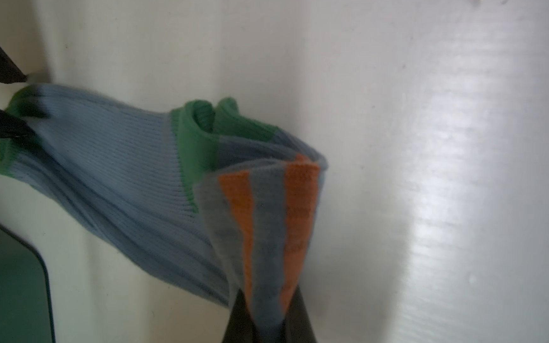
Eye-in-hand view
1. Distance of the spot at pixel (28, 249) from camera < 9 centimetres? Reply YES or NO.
NO
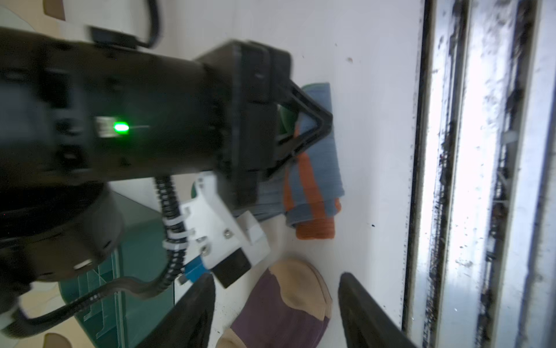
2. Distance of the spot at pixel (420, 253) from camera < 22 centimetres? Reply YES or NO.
YES
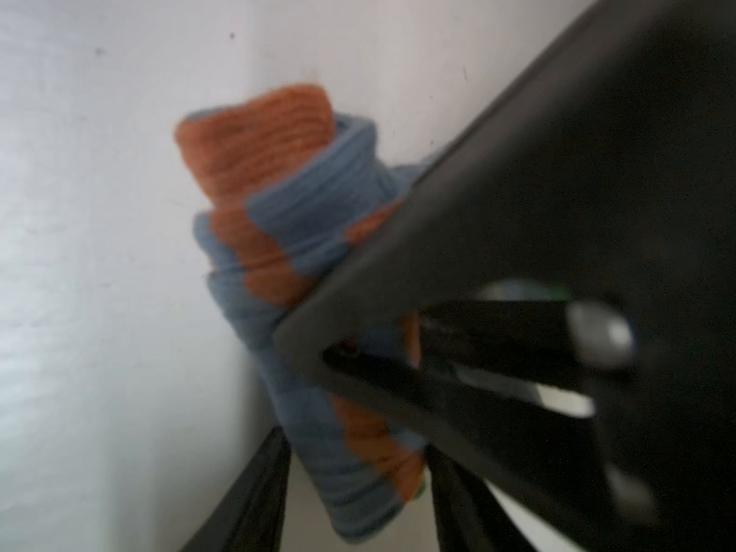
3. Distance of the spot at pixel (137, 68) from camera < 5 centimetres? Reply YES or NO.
NO
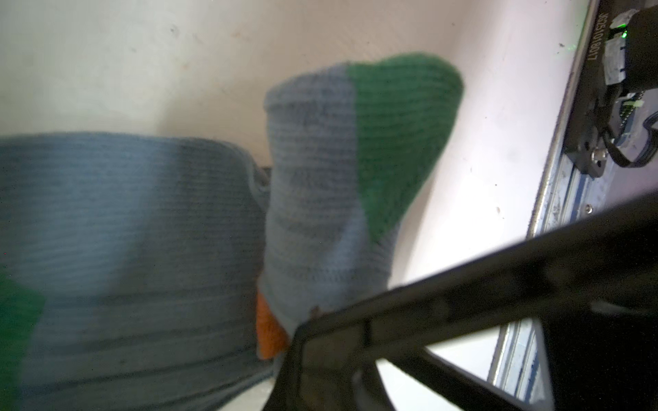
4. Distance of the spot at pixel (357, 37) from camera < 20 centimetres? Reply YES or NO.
YES
